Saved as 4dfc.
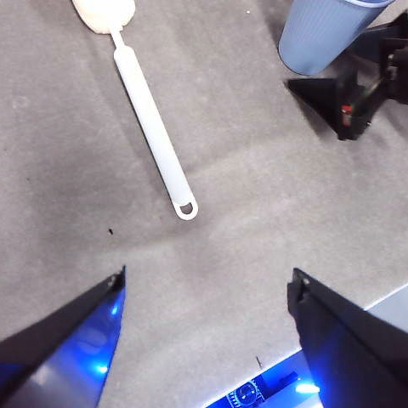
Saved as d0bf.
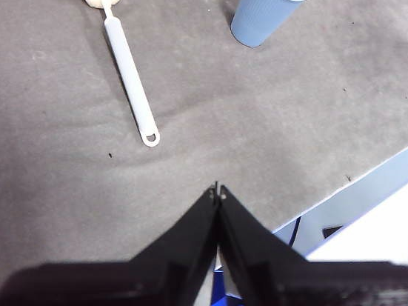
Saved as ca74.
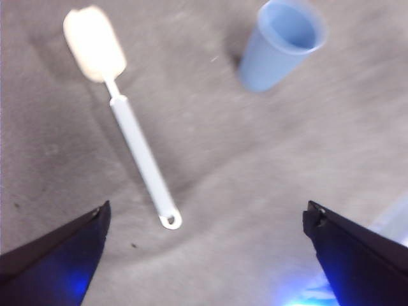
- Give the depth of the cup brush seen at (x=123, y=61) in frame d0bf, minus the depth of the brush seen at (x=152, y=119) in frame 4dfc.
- 0.056 meters.
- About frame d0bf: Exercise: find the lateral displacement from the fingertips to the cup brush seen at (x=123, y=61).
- Left: 0.109 meters.
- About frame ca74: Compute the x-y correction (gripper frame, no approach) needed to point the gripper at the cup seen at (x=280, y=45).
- Right: 0.083 meters / up: 0.072 meters.
